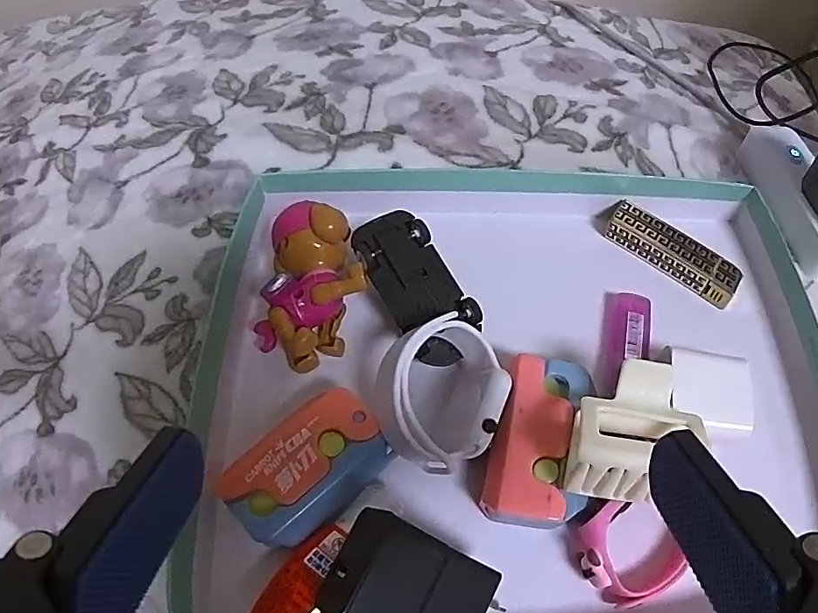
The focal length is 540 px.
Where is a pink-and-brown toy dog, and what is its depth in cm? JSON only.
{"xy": [307, 288], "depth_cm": 23.8}
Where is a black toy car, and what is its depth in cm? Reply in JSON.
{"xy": [417, 271], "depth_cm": 24.0}
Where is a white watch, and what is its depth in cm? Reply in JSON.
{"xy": [443, 393], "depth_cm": 23.6}
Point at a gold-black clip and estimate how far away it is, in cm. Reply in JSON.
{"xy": [675, 249], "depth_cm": 26.6}
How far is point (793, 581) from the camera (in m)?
0.054
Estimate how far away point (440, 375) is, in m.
0.241
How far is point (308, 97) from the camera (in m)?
0.369
